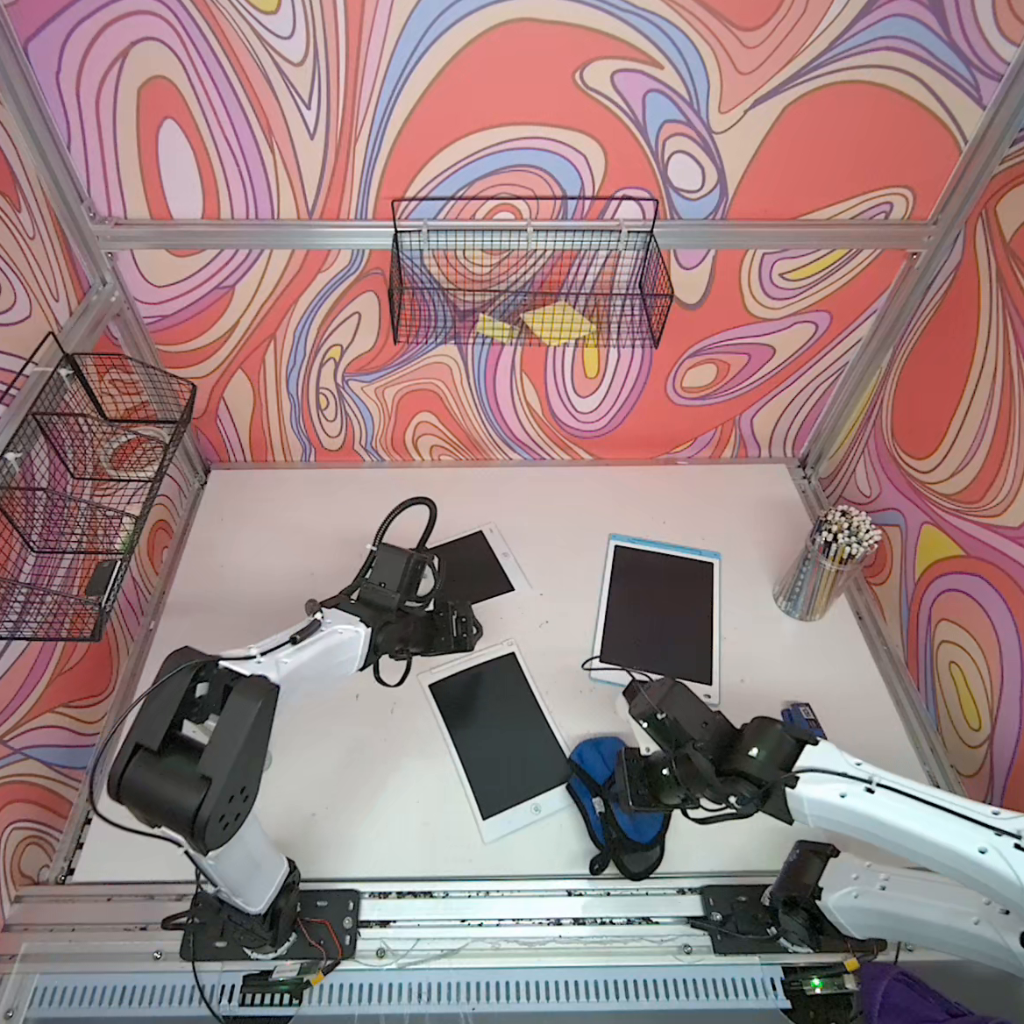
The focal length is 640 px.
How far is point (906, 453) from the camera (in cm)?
100.6
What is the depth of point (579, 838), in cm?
80.5
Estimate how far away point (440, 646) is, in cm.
83.1
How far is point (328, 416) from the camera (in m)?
1.187
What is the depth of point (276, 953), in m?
0.717
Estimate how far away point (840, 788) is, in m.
0.532
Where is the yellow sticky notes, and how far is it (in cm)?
(553, 322), 92.7 cm
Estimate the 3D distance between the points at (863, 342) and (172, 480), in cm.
123.1
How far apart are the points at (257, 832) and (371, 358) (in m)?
0.759
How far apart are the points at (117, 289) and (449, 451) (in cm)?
60.2
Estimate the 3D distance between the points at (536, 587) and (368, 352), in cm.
48.7
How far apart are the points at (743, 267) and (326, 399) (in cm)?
71.9
